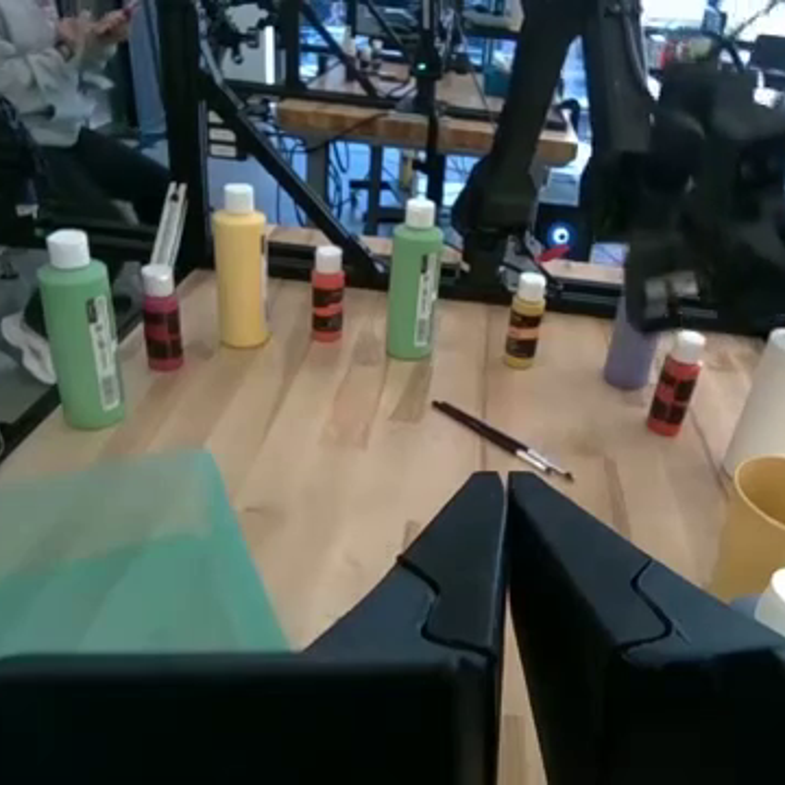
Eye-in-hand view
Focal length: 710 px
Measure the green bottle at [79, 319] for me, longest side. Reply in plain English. Maybe 16.3 centimetres.
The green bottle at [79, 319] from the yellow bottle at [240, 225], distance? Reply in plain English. 17.9 centimetres
